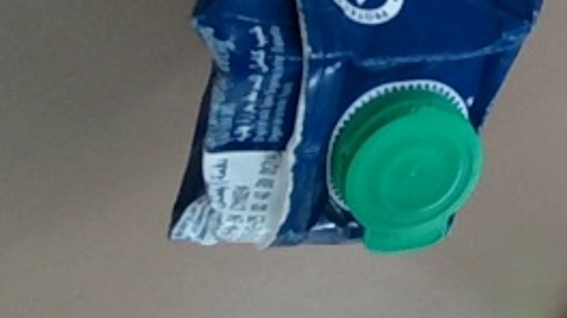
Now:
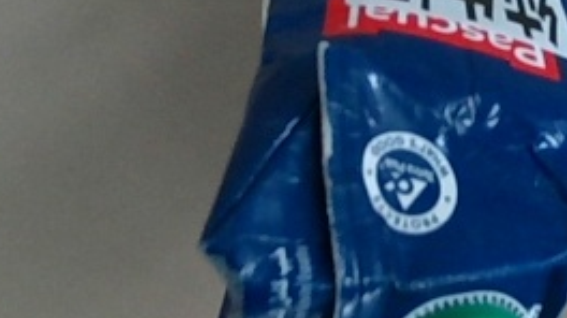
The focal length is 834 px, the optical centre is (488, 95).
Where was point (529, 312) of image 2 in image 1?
[464, 102]
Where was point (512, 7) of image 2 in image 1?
out of view
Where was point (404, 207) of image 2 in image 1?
[359, 2]
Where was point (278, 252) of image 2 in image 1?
[255, 28]
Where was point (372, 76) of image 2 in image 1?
out of view
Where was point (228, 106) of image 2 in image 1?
out of view
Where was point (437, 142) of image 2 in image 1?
out of view
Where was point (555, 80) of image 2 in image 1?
out of view
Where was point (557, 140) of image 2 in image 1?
out of view
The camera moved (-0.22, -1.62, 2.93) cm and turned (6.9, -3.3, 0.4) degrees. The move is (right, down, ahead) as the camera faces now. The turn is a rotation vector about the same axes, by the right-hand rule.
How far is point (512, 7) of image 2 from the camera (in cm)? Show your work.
In image 1: out of view, so can't triangulate
Estimated depth ≈ 18.0 cm
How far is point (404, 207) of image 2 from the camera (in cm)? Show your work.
In image 1: (359, 2)
Lens distortion: small
Corrected for the turn = (359, 2) rotated by (-6.9, 3.3, -0.4) degrees = (408, 104)
Parallax in y = 104 - 207 = -103 px
Pixels from centre = 104 - 95 = 9 px
Depth = (focal length * move down - pixels from centre * move ahead) / parallax = (834 * (-1.62) - 9 * 2.93) / (-103) = (-1351.08 - 26.37) / (-103) = -1377.45 / (-103) = 13.4 cm
